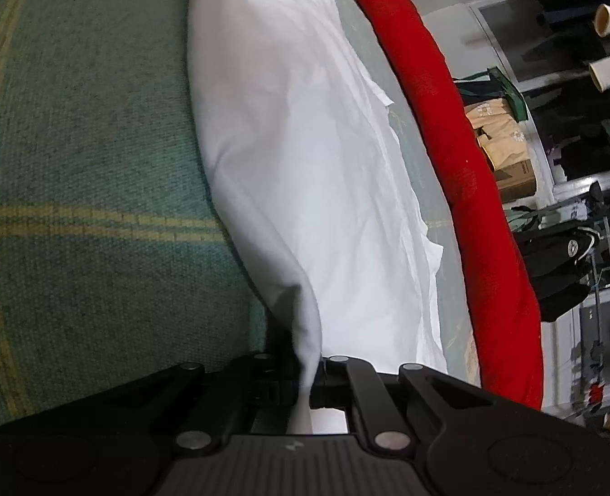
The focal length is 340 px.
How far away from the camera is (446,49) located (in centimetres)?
194.5

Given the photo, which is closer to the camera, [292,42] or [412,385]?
[412,385]

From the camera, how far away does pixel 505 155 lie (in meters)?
1.380

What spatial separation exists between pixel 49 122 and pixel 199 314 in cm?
7.0

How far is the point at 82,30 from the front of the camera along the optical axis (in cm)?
7.2

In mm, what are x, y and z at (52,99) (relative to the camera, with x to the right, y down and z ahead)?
(-67, -41, 64)

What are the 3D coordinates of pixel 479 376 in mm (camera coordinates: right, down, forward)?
(334, 239, 544)

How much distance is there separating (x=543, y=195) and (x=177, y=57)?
225.5cm

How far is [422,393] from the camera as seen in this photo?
69 mm

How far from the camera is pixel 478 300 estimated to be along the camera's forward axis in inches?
21.55

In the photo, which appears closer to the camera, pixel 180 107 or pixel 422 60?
pixel 180 107

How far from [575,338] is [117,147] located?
8.062 feet

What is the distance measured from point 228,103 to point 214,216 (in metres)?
0.047

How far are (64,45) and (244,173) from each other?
0.252ft

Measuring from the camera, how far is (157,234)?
8.7cm

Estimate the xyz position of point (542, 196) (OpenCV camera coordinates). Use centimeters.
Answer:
(149.8, -33.9, 171.6)

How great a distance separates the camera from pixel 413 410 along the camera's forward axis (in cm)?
7.0

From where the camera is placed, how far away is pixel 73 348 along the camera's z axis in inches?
2.44

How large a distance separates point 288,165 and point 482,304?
54.5cm

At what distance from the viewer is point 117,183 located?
0.079 m

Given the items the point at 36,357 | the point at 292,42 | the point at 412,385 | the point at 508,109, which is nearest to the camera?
the point at 36,357

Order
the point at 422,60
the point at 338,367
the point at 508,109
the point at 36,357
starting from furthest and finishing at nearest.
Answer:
the point at 508,109
the point at 422,60
the point at 338,367
the point at 36,357

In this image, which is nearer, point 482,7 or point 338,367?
point 338,367
